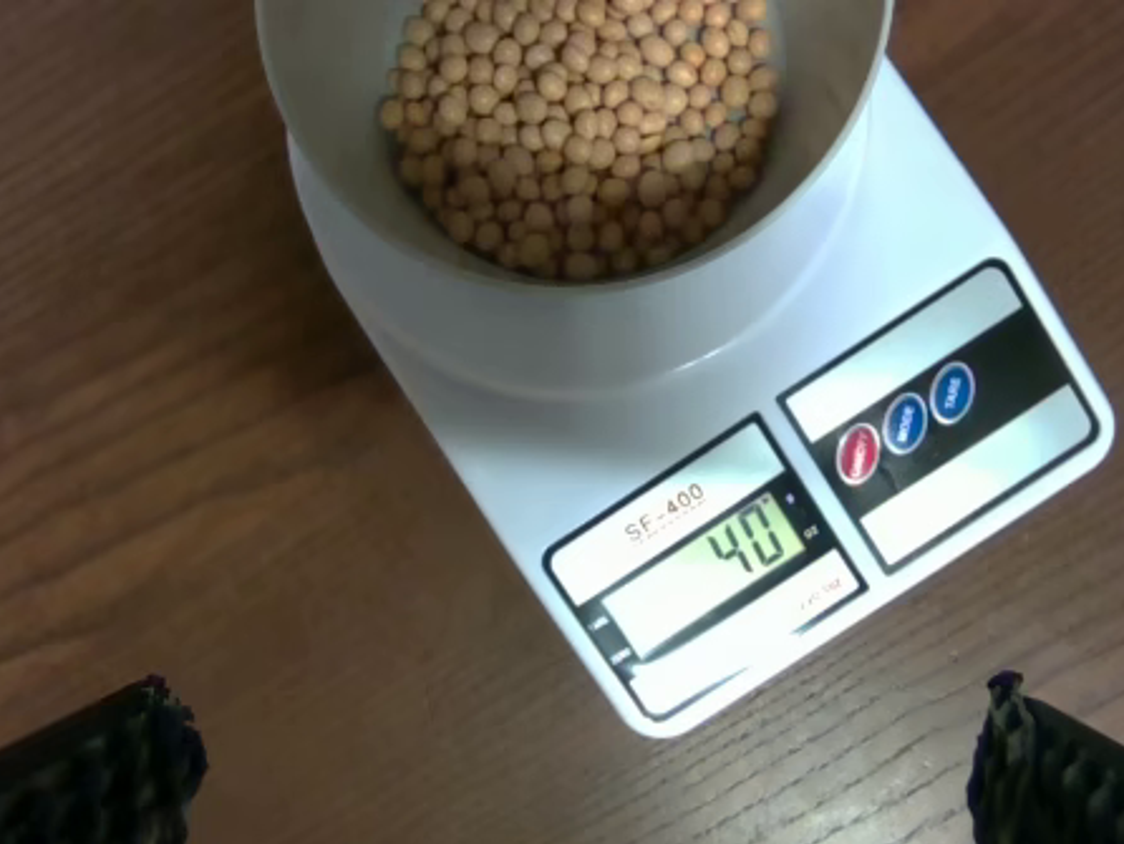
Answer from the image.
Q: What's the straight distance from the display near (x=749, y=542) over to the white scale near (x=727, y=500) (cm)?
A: About 1.3 centimetres.
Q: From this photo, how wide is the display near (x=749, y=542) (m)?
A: Around 0.018 metres across.
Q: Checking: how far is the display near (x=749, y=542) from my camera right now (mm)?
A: It's roughly 212 millimetres from the lens.
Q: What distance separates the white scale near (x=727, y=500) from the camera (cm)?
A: Roughly 21.1 centimetres from the viewpoint.
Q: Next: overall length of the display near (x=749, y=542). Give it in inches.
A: I make the display near (x=749, y=542) about 2.0 inches.
